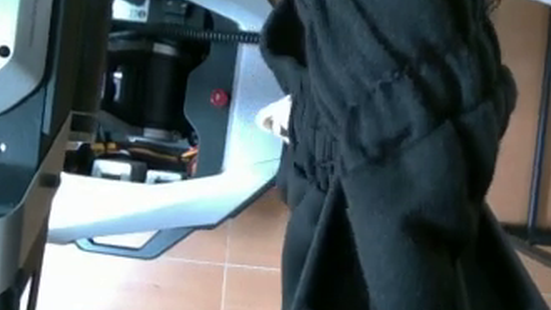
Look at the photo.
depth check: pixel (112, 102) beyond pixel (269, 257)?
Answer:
No
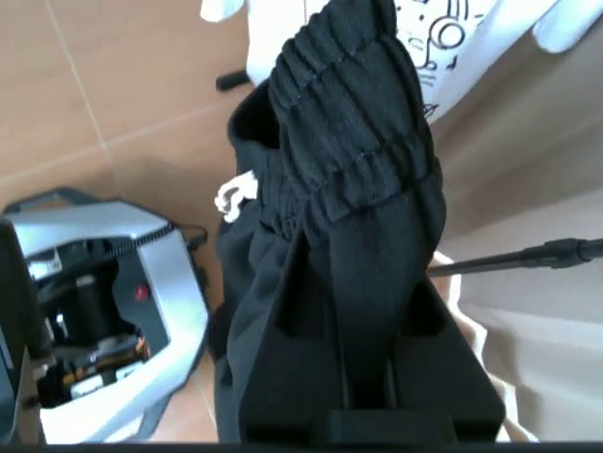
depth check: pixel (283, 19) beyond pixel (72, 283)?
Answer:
No
